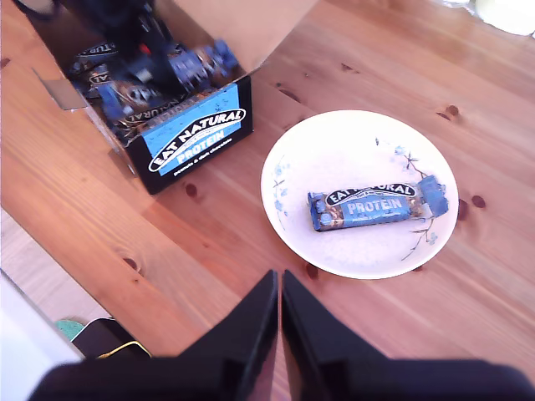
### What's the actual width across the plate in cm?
19.3

